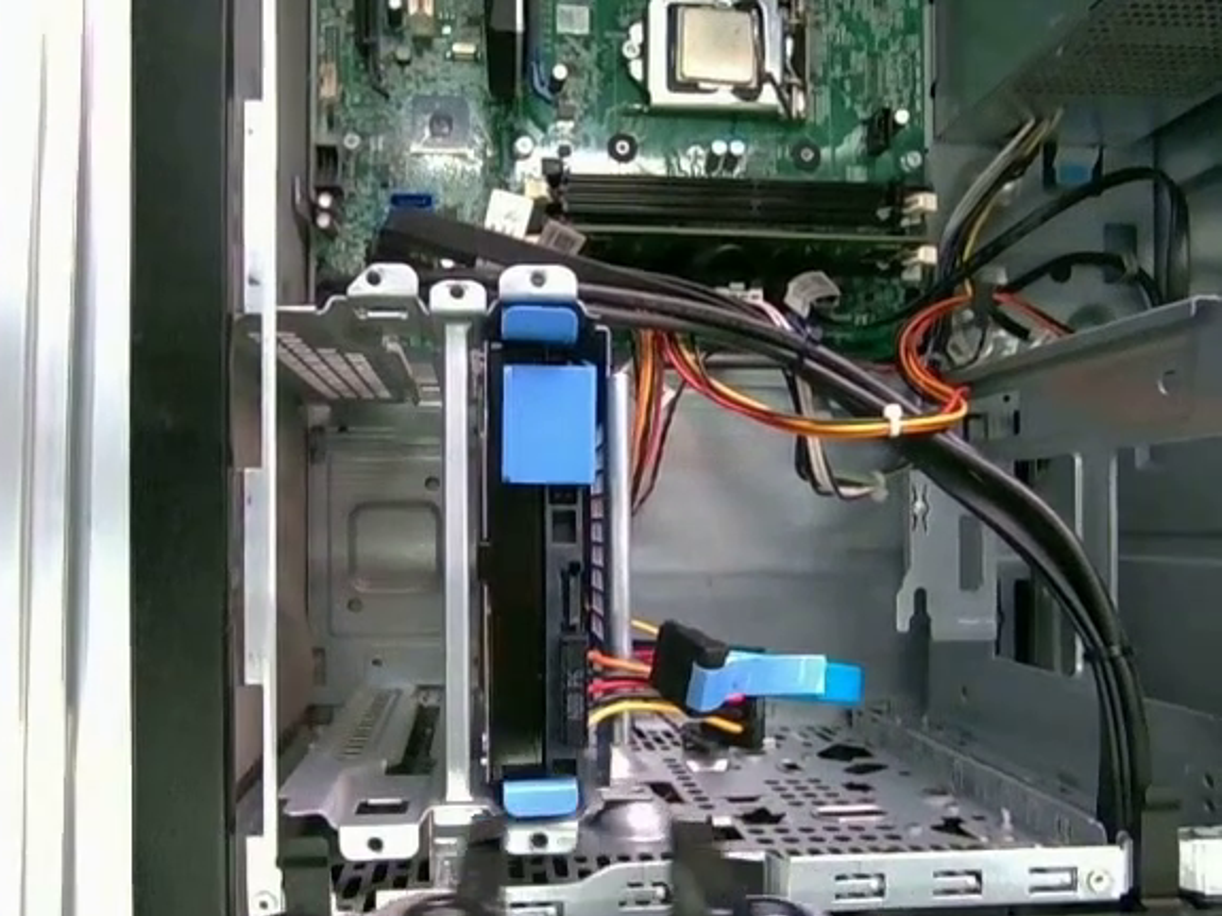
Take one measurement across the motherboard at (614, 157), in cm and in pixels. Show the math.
True span: about 24.2 cm
Endpoints: (313, 157), (925, 157)
Apparent span = 925 - 313 = 612 px
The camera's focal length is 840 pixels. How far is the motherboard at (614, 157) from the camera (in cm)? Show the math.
Distance = focal length * true span / apparent span = 840 * 24.2 / 612 = 33.2 cm
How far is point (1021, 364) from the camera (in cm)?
27.4
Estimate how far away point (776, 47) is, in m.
0.329
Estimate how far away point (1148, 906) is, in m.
0.185
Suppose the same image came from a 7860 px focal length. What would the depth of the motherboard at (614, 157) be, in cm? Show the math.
Distance = focal length * true span / apparent span = 7860 * 24.2 / 612 = 310.8 cm
